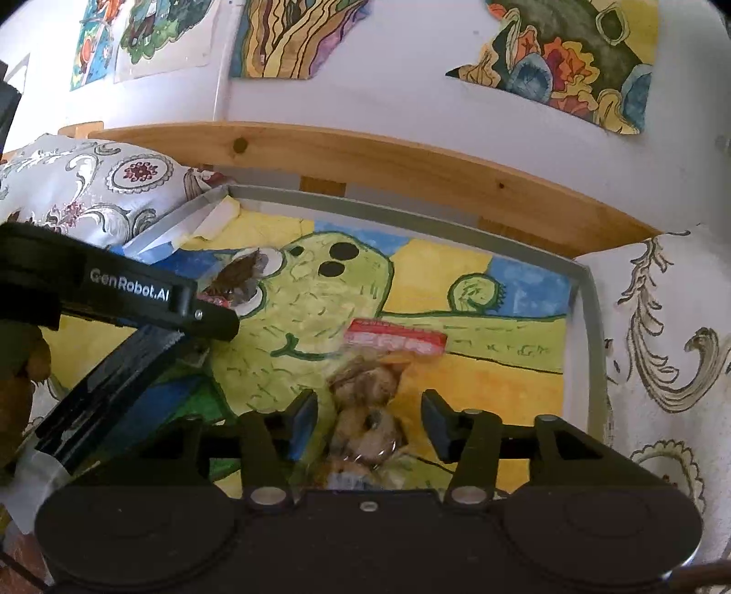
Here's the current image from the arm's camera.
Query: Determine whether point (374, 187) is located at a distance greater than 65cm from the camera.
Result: no
